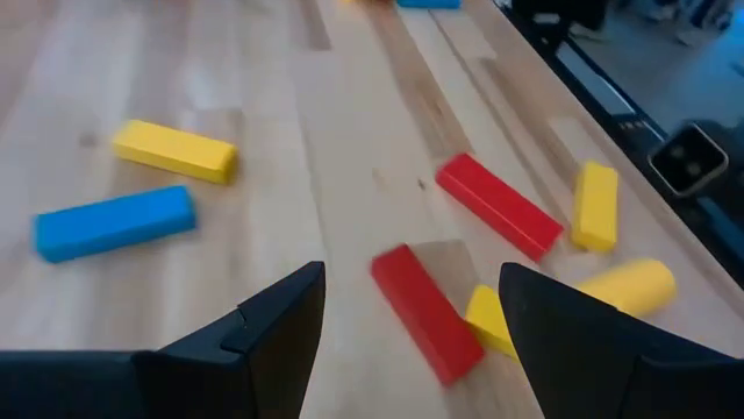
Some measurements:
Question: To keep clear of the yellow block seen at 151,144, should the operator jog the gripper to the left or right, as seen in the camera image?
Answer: right

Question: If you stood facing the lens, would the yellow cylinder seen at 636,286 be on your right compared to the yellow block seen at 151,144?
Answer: no

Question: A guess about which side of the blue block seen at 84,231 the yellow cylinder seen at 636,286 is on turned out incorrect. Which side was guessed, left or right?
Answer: left

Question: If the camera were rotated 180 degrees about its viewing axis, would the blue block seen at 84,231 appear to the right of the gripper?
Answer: yes

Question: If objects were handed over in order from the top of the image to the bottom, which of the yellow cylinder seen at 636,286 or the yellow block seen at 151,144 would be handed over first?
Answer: the yellow block

